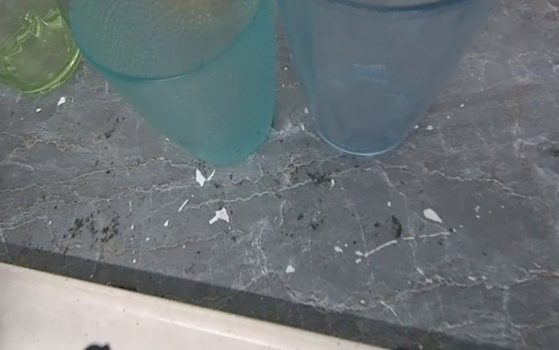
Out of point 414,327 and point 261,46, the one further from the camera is point 414,327.
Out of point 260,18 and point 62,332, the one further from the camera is point 62,332.
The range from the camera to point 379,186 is 25 centimetres.
